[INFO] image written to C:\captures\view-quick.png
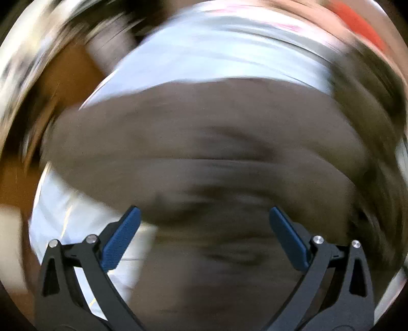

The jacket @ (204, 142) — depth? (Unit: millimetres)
170 mm
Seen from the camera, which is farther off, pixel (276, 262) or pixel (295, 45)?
pixel (295, 45)
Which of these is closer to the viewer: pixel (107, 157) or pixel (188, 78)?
pixel (107, 157)
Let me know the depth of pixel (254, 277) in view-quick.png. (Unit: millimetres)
135 mm
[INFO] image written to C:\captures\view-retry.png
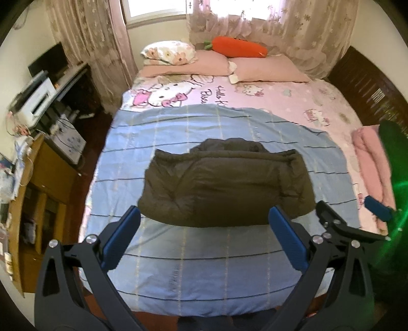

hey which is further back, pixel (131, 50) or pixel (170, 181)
pixel (131, 50)
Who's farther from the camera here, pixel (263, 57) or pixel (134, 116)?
pixel (263, 57)
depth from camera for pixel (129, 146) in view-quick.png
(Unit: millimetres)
176 mm
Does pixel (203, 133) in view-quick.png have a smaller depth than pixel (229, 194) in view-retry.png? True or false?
true
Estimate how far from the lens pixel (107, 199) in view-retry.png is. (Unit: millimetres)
538 mm
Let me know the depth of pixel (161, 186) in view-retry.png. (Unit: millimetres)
468 mm
